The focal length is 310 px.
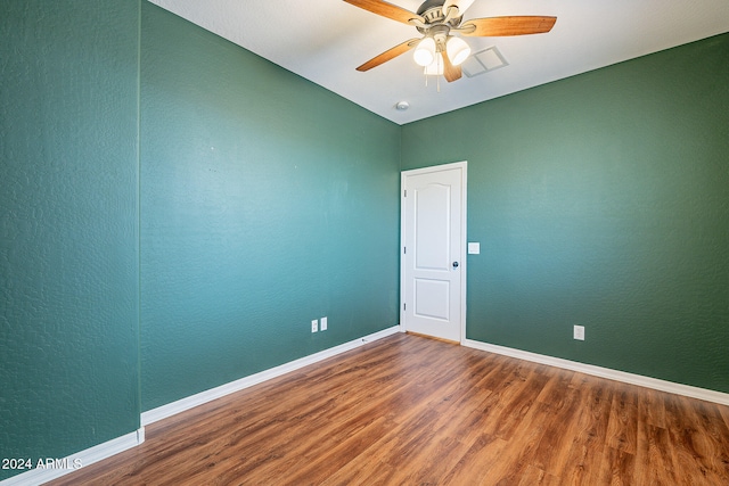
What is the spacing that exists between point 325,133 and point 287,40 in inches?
37.2

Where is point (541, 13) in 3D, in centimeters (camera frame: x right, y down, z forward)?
(120, -156, 209)

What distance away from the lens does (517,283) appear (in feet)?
10.8

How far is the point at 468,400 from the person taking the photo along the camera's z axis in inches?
93.0

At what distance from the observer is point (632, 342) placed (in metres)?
2.68

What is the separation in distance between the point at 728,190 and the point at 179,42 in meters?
4.20

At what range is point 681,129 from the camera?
249 centimetres

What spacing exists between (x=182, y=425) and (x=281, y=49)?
2.89 meters

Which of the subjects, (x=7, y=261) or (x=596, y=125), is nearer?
(x=7, y=261)

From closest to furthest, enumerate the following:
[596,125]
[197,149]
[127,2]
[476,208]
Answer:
[127,2], [197,149], [596,125], [476,208]

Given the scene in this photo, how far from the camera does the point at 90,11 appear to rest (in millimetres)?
1685

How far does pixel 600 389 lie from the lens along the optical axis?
2555mm

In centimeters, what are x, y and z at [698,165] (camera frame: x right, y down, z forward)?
(263, -61, 243)

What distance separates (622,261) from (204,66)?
3.82m

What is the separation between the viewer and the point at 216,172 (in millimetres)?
2398

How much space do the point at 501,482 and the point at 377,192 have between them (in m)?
3.02

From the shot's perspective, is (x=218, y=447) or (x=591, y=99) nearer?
(x=218, y=447)

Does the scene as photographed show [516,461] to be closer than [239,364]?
Yes

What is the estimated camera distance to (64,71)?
1600mm

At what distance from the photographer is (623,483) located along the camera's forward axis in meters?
1.55

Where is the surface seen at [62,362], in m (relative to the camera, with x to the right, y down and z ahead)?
(-1.56, 0.62, 1.59)

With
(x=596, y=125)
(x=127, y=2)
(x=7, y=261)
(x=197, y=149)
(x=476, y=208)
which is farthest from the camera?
(x=476, y=208)

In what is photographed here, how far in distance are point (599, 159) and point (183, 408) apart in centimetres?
401
